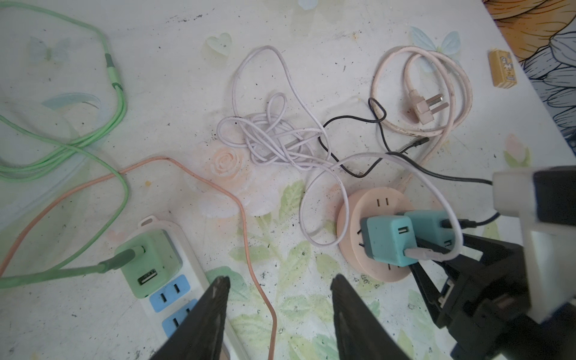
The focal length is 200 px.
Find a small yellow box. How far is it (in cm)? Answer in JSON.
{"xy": [501, 58], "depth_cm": 35.5}
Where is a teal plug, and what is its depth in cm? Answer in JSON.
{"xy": [388, 236], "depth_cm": 19.5}
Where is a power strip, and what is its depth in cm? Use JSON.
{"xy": [166, 305], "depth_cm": 18.5}
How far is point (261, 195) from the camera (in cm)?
24.9
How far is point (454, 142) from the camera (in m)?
0.319
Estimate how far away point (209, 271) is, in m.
0.223
